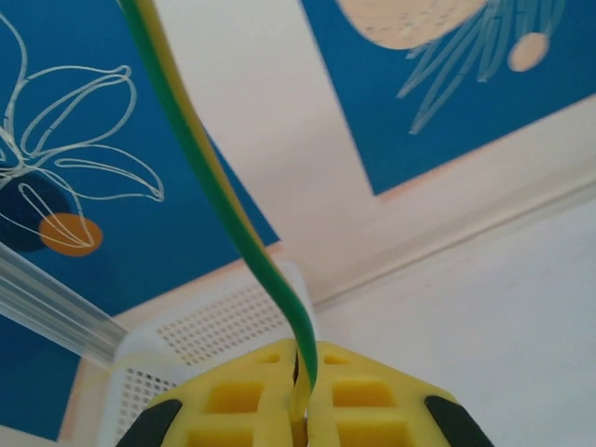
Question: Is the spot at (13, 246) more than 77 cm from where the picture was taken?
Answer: No

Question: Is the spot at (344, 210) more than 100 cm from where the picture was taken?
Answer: No

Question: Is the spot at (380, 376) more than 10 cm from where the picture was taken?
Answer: No

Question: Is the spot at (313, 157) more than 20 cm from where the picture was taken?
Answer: Yes

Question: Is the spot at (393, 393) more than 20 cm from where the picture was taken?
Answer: No

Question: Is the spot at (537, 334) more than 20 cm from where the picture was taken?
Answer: Yes

